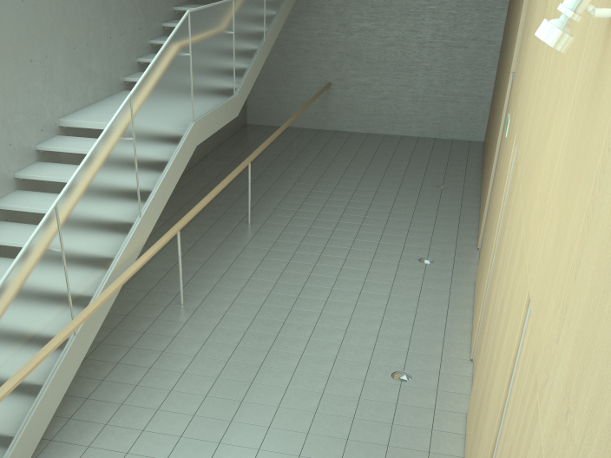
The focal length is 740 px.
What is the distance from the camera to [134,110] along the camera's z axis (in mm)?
6796

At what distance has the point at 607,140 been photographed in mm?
2260

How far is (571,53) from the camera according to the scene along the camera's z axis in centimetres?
357

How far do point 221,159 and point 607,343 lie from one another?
1211cm

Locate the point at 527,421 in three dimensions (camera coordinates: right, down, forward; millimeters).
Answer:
(888, 748, 2895)

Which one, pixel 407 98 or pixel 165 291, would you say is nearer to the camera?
pixel 165 291

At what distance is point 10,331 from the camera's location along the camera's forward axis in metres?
4.91

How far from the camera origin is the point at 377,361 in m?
6.94

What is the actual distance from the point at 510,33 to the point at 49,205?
681 cm

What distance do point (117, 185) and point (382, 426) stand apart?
301 centimetres

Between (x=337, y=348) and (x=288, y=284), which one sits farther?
(x=288, y=284)

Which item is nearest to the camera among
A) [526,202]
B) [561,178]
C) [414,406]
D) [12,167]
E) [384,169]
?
[561,178]

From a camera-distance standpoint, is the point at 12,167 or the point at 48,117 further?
the point at 48,117

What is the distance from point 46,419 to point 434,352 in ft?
12.1

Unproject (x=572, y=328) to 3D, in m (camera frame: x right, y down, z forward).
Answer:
(0.77, 0.29, 2.19)

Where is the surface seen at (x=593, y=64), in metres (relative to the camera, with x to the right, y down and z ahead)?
(0.98, -0.53, 2.85)

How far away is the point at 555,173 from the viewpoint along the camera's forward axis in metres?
3.32

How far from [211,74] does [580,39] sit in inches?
232

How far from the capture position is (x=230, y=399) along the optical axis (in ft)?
20.3

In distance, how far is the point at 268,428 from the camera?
228 inches

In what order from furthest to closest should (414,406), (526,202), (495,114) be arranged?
(495,114) → (414,406) → (526,202)

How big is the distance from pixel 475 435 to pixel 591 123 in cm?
284

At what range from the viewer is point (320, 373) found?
6.68 meters
